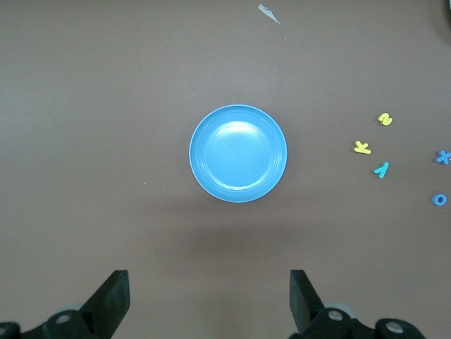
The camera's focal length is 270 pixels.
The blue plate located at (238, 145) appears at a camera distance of 57 centimeters.
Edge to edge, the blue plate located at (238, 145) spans 19 centimeters.
